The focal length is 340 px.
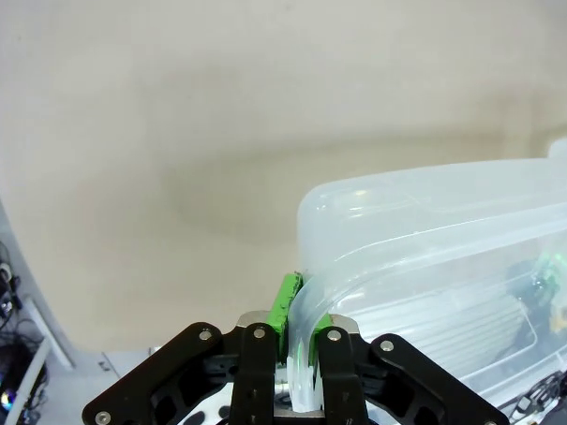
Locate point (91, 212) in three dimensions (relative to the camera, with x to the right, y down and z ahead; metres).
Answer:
(-0.193, 0.000, 0.305)

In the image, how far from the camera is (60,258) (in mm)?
318

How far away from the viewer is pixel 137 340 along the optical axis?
1.227ft

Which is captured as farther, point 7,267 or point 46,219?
point 7,267

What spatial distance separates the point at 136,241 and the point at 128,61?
17.6cm

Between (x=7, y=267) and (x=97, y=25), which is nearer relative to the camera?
(x=97, y=25)

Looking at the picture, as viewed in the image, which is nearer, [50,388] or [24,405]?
[24,405]

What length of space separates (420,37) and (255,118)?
17.9 cm

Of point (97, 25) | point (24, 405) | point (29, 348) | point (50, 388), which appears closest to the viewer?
point (97, 25)

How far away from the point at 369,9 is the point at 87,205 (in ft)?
1.08

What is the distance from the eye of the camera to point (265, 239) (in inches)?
13.46

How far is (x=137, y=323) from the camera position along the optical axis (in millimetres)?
363

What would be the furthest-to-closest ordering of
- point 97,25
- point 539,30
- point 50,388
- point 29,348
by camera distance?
point 50,388 > point 29,348 > point 539,30 > point 97,25

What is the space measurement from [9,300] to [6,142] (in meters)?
1.47

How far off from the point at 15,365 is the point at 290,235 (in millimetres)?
1846

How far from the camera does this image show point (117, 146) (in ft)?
0.93

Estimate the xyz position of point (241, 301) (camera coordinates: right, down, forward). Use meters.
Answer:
(-0.047, 0.100, 0.368)

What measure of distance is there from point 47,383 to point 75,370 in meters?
0.19

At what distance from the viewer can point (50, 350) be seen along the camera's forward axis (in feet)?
4.43

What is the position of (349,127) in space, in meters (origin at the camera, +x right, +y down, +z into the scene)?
(0.062, -0.079, 0.308)

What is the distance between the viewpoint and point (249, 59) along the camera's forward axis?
0.27m

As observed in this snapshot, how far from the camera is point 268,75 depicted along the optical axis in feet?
0.92

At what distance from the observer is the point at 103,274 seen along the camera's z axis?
1.094 feet
